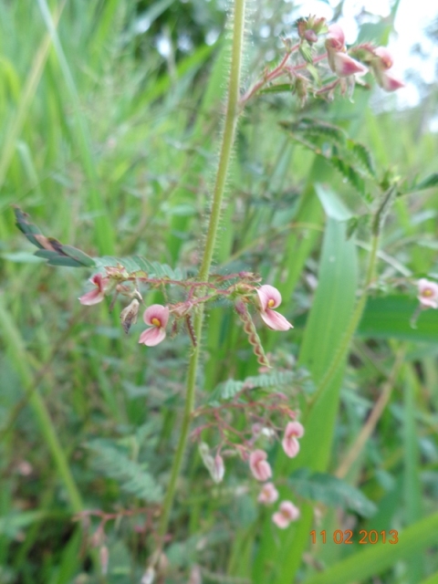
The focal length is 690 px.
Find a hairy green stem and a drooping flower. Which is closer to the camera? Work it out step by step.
Hairy green stem: at (350, 326), depth ~ 29.9 cm
Drooping flower: at (341, 55), depth ~ 21.4 cm
Compare the depths: 21.4 < 29.9
Closer: drooping flower
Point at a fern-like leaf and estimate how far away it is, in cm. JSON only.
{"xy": [250, 384], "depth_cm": 26.1}
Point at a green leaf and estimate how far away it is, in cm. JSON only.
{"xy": [140, 266], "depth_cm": 22.2}
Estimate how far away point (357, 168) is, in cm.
27.8
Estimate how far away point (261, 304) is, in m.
0.207
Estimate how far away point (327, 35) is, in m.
0.220
